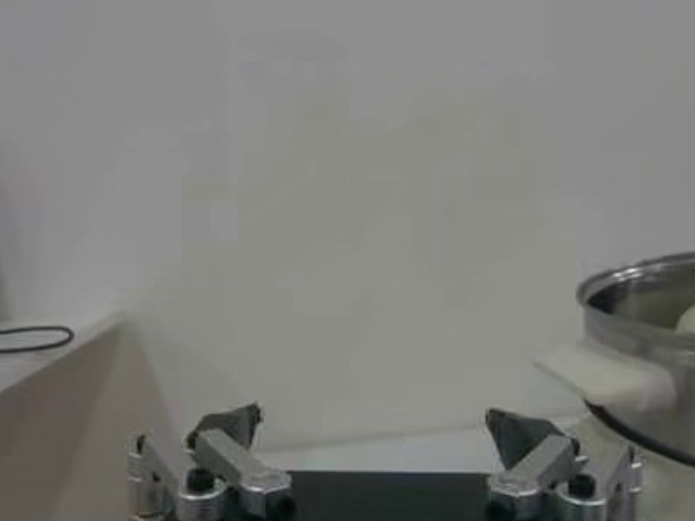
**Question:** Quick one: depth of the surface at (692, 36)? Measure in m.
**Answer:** 0.658 metres.

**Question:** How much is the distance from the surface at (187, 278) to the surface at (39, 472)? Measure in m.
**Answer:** 0.327 metres.

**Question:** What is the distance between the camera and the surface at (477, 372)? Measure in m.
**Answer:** 0.708 metres.

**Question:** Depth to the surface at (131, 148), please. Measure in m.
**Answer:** 0.695 metres.

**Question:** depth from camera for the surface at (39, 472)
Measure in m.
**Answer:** 0.743 metres.

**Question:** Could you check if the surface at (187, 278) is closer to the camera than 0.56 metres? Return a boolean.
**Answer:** False

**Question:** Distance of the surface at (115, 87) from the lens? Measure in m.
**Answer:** 0.689 metres.

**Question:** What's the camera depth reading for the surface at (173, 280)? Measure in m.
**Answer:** 0.709 metres.

